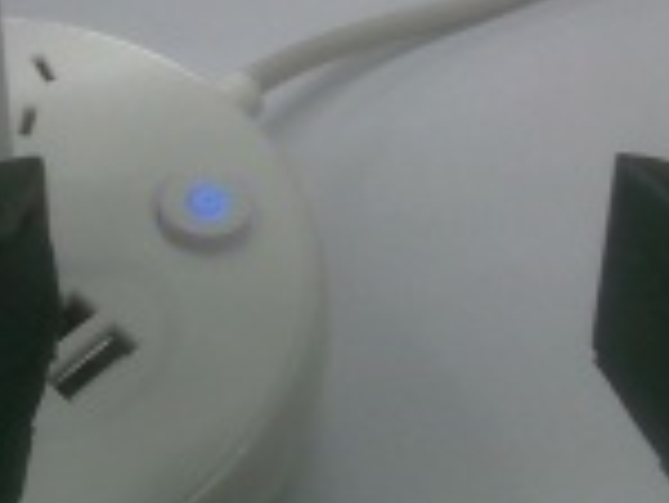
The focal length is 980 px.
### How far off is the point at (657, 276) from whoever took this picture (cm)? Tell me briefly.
9.4 cm from the camera.

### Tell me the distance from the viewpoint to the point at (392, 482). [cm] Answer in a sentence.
Its depth is about 16.6 cm.

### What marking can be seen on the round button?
A glowing power symbol

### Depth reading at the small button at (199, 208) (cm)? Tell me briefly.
Estimated at 15.5 cm.

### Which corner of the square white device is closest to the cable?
The white device has a rounded outline, so it isn't square and has no corners.

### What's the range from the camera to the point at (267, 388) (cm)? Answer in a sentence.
The depth is 14.0 cm.

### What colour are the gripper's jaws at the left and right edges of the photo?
The gripper's jaws are black.

